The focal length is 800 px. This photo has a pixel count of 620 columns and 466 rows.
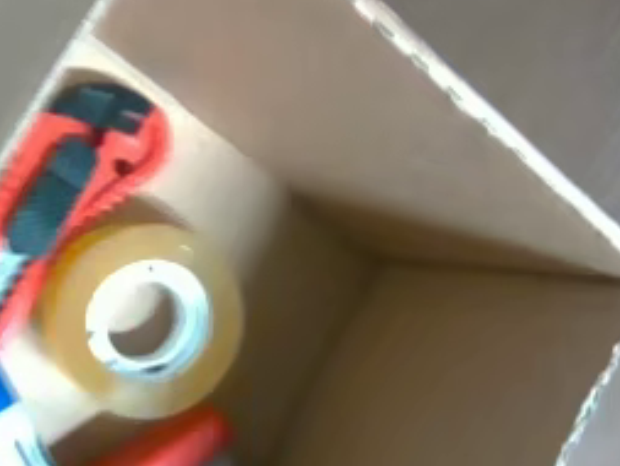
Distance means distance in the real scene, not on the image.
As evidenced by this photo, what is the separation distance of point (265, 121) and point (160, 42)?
0.04 meters

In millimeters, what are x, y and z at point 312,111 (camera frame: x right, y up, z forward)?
(0, 29, 197)

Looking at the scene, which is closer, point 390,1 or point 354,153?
point 354,153

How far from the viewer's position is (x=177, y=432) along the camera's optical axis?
222 mm

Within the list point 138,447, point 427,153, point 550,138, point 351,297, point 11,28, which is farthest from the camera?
point 550,138

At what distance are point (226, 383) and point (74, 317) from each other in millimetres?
59

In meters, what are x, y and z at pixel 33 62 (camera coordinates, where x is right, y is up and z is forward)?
(-0.043, 0.027, 0.120)

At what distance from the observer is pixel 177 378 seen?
0.22 m

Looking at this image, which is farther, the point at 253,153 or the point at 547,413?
the point at 253,153

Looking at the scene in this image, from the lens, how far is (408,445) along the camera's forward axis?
0.717 feet

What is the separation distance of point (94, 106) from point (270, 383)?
103 millimetres

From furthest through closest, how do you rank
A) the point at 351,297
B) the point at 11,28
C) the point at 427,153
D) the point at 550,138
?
1. the point at 550,138
2. the point at 351,297
3. the point at 427,153
4. the point at 11,28

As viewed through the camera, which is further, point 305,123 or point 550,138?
point 550,138

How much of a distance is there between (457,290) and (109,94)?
11.3 centimetres

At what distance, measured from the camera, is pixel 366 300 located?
0.27 m

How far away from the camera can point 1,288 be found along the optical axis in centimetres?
20.2

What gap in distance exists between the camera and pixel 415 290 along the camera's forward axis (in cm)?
25.3

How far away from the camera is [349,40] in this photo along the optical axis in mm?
160

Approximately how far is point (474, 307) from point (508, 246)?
2.4 centimetres

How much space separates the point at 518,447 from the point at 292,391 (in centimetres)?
8.4

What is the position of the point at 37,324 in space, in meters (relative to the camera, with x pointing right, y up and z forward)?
(-0.077, -0.026, 0.215)

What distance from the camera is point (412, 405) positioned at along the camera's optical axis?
0.740ft

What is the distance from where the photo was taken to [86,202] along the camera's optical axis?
215 mm
